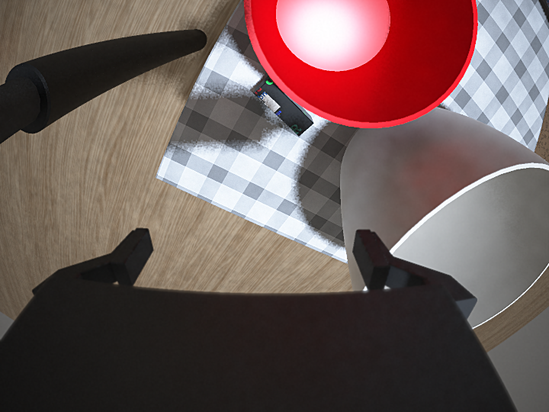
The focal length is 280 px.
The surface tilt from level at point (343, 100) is 85 degrees.
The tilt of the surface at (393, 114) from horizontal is 89 degrees.
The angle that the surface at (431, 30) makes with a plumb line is 7 degrees.
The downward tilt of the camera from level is 54 degrees.
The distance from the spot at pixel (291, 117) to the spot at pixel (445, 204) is 16.3 centimeters.
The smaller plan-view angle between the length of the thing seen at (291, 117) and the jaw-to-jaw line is 45 degrees.
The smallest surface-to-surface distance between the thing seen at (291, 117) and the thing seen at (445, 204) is 4.6 centimeters.
